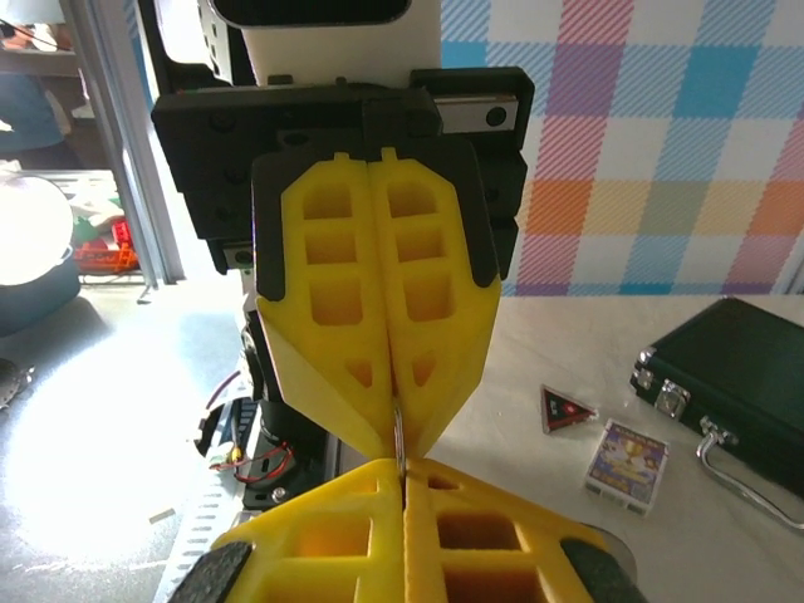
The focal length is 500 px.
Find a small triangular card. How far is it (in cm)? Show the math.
Pixel: (562, 411)
Endpoints: (543, 409), (587, 407)
Apparent span = √((587 − 543)² + (409 − 407)²) = 44 px
True span ≈ 4.9 cm
Distance = focal length × true span / apparent span = 500 × 4.9 / 44 = 55.7 cm
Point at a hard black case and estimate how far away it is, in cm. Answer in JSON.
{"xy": [730, 367], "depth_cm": 50.8}
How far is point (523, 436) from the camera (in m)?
0.513
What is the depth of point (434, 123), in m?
0.122
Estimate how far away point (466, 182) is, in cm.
11.3
